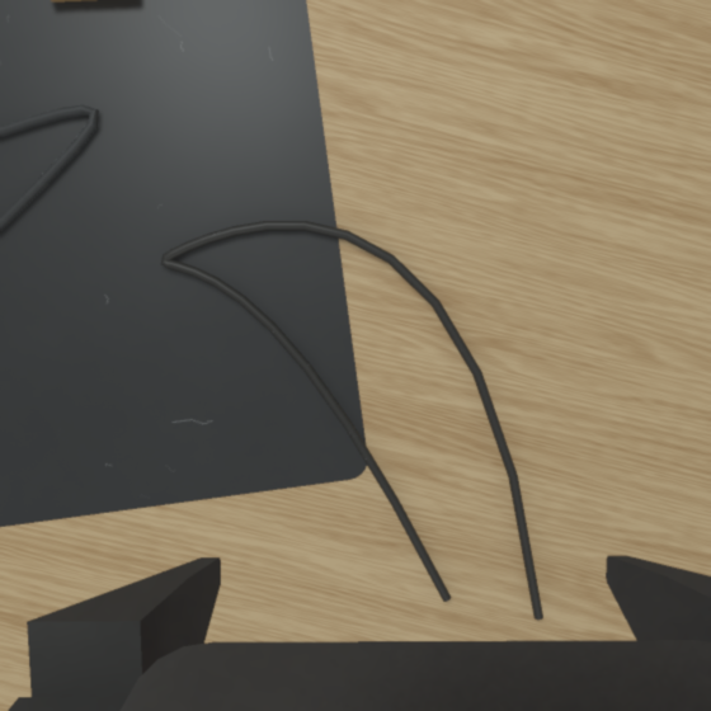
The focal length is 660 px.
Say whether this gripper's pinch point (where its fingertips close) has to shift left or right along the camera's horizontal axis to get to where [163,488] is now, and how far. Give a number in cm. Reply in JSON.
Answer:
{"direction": "left", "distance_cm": 12.1}

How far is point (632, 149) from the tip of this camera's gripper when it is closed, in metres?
0.29

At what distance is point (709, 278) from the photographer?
14.25 inches

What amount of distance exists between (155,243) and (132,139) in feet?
0.18

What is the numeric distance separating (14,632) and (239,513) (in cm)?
14.7

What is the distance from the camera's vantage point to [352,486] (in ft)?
1.21

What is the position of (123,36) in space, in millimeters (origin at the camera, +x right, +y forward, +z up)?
(-122, 345, 168)

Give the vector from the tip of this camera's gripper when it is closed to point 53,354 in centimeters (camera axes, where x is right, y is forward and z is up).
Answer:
(-17.9, 20.6, 5.0)

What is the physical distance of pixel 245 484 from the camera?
1.209 ft

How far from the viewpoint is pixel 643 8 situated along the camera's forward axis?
1.142 ft

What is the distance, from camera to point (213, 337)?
1.182ft

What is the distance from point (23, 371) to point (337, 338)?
6.82 inches

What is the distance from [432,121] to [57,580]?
0.33 m

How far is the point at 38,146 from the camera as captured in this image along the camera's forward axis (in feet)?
1.15

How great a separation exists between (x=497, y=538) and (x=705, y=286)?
0.598 ft

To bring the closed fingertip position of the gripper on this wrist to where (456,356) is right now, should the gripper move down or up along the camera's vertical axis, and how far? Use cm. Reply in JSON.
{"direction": "up", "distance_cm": 5.0}

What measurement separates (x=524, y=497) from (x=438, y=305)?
0.12 meters

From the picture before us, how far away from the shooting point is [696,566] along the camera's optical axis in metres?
0.38

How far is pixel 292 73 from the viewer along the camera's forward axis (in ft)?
1.14

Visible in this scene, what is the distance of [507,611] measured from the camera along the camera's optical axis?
1.240 feet

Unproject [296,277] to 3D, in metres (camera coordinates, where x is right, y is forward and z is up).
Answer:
(-0.032, 0.358, 0.043)

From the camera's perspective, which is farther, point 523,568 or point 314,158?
point 523,568

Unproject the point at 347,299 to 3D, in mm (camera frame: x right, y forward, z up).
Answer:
(-5, 360, 31)
